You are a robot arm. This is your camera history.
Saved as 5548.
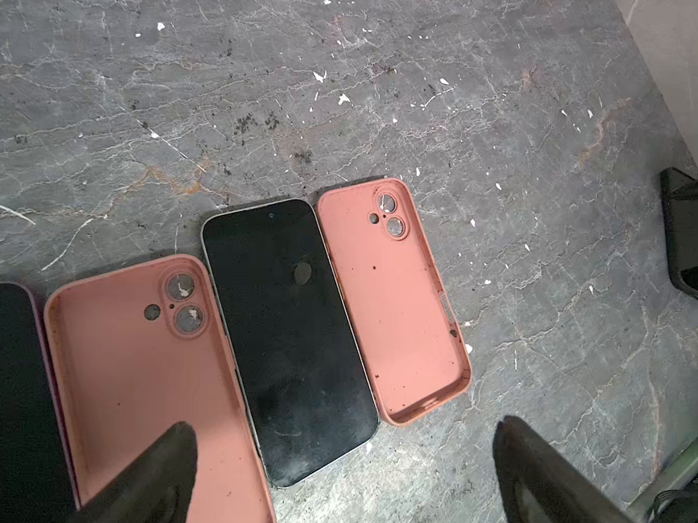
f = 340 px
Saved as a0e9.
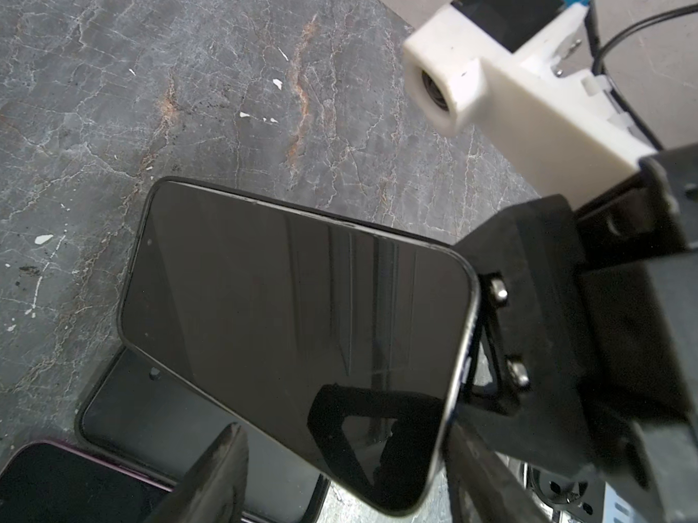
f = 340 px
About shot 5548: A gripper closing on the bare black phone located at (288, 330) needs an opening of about 7 cm.
